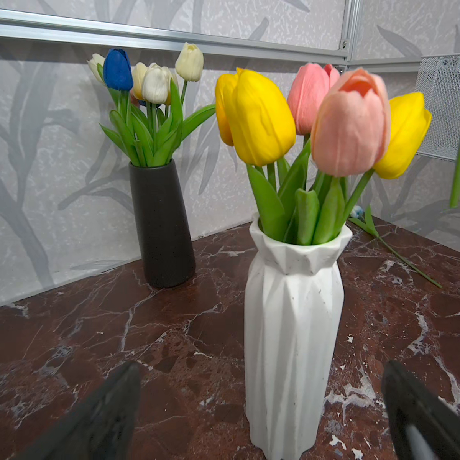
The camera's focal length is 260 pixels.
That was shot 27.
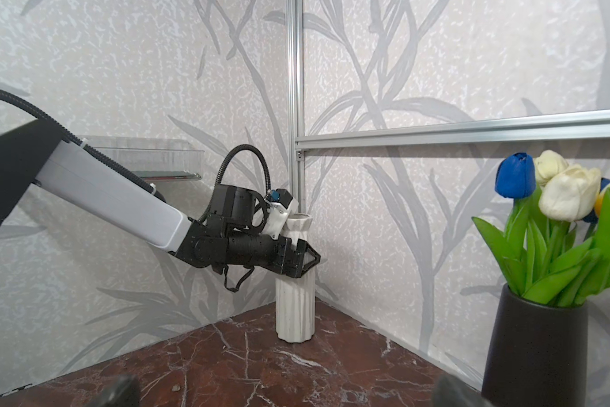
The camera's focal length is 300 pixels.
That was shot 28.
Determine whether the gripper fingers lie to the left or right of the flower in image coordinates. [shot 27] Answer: left
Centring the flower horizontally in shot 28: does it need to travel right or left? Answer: left
